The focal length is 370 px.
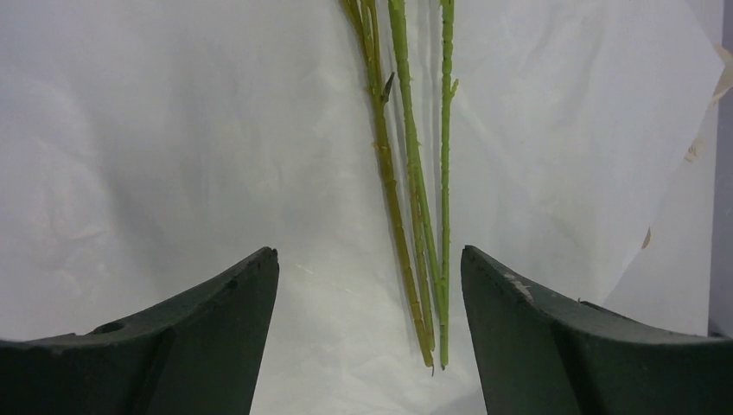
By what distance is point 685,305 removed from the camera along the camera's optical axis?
464mm

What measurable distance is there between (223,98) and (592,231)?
32.2cm

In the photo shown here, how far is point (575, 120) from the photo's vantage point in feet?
1.005

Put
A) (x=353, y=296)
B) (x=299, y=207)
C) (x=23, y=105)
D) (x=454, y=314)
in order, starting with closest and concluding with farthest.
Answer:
(x=23, y=105) → (x=299, y=207) → (x=353, y=296) → (x=454, y=314)

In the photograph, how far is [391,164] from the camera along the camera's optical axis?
0.217 metres

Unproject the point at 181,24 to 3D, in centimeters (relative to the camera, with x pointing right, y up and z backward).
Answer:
(-8.1, 7.8, -15.7)

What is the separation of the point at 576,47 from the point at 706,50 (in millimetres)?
193

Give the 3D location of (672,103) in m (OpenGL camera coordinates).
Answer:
(0.293, 0.103, -0.362)

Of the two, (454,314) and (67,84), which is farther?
(454,314)

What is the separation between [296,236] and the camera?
193 millimetres

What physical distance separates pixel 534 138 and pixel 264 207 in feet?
0.685

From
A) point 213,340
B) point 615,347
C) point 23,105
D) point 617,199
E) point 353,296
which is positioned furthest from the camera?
point 617,199

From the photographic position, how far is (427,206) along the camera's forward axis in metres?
0.231

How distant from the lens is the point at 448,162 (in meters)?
0.235

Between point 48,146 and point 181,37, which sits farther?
point 181,37

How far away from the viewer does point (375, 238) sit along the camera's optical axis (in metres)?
0.219

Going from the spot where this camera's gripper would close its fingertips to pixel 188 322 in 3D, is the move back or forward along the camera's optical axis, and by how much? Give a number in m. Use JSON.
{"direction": "back", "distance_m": 0.071}

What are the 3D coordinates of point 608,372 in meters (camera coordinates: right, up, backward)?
(0.036, -0.025, -0.056)

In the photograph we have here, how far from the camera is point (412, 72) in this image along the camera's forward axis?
22.1 cm

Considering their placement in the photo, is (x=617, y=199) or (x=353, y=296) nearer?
(x=353, y=296)

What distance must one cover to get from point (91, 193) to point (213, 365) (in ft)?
0.333

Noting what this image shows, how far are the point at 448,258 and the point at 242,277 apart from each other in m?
0.162

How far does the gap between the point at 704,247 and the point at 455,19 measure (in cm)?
47.7

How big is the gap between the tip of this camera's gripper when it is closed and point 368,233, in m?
0.067

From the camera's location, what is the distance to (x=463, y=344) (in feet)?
0.870

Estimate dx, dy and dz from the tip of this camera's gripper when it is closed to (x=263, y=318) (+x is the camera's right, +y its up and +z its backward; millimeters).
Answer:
(-36, -20, 20)

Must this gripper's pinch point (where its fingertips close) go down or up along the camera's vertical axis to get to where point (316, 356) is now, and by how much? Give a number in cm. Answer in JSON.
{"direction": "down", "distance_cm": 6.3}
